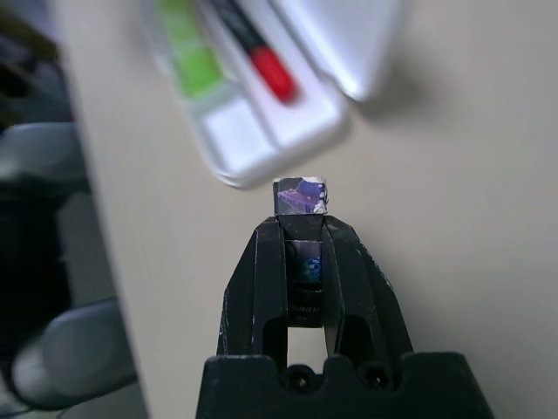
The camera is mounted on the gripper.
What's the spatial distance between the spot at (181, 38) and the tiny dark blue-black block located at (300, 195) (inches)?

Looks like 7.3 inches.

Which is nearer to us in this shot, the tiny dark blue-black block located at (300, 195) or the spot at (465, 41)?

The tiny dark blue-black block located at (300, 195), by the look of it.

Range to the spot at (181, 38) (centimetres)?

About 23.4 centimetres.

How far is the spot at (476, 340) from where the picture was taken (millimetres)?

It's roughly 161 millimetres from the lens.

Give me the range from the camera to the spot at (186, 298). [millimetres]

Looks like 192 millimetres.

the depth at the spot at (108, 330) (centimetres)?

Somewhere near 34.8 centimetres.

